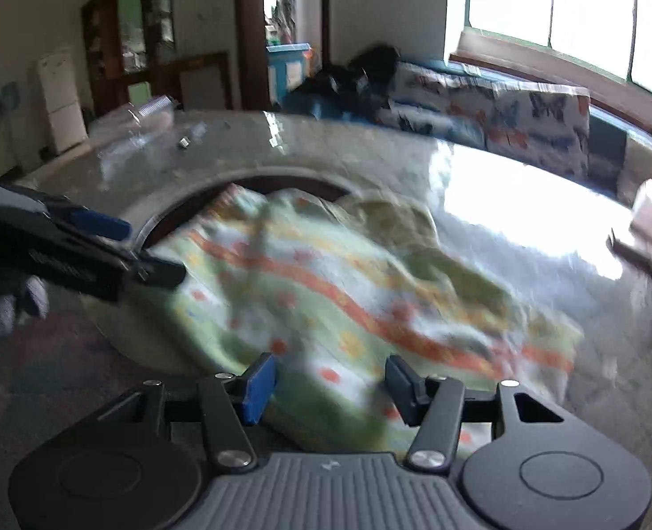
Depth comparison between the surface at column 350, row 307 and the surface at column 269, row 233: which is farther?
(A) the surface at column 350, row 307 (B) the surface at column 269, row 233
B
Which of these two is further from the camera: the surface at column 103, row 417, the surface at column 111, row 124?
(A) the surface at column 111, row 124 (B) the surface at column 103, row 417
A
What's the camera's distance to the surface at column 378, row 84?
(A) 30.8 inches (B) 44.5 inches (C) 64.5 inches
C
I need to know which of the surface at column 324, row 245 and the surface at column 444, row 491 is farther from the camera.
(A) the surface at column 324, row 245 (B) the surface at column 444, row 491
A
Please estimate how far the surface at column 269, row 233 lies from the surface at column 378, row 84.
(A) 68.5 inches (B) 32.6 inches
A
